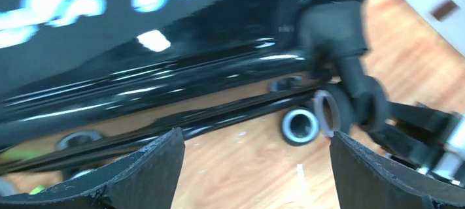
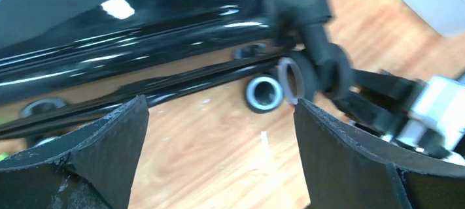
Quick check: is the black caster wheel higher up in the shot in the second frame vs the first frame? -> yes
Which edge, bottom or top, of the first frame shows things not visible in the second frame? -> top
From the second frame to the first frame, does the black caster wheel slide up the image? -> no
